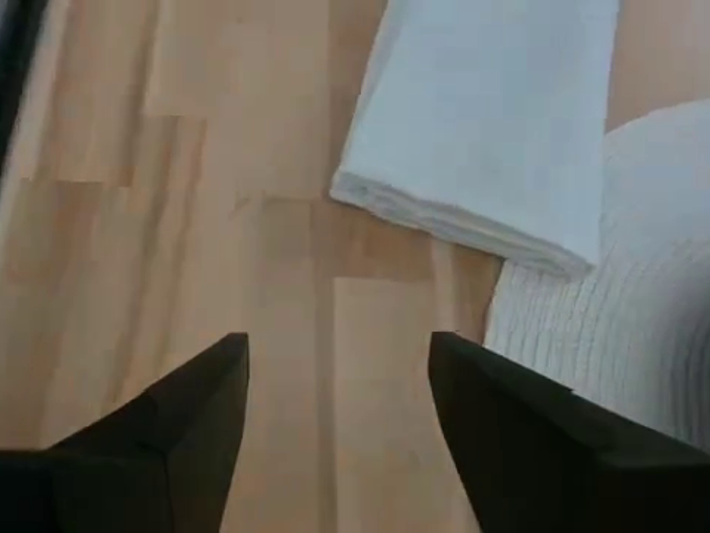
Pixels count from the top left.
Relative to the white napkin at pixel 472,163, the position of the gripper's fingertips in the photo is lower.
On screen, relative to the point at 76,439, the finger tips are higher.
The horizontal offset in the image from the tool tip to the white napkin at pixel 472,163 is 64 millimeters to the right.
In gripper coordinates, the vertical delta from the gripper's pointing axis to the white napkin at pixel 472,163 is 27 millimeters up.
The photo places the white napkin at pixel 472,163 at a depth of 200 millimeters.
